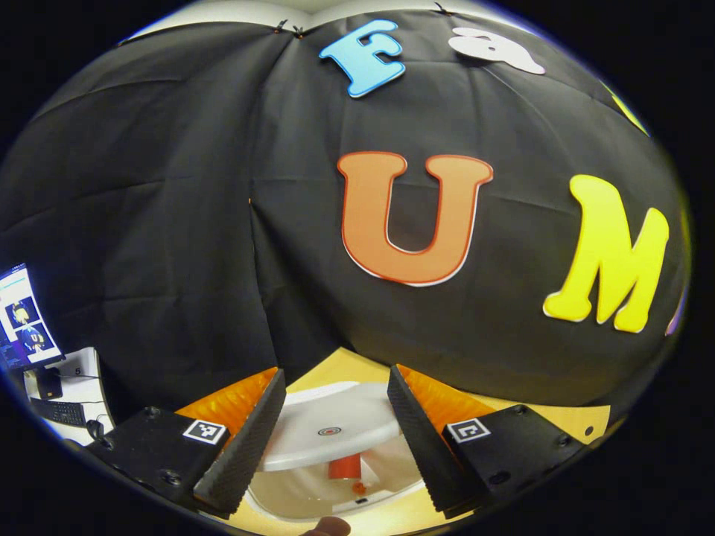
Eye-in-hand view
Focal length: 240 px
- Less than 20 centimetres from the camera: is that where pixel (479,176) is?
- No
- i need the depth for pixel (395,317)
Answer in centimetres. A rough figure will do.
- 49 centimetres
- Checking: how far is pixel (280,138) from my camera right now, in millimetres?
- 529 millimetres
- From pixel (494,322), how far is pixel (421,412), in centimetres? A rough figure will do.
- 39 centimetres
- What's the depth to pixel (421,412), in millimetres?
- 86 millimetres
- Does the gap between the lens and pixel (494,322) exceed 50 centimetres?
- No
